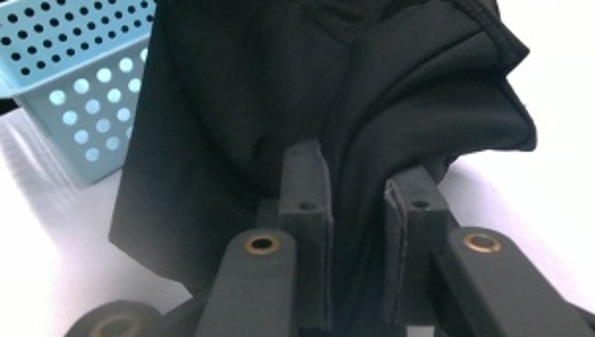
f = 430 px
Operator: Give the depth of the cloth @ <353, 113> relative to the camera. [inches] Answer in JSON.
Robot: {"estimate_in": 4.0}
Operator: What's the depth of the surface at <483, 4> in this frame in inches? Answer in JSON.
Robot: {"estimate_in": 4.1}
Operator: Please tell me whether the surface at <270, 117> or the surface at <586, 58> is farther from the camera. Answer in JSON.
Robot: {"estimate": "surface at <586, 58>"}
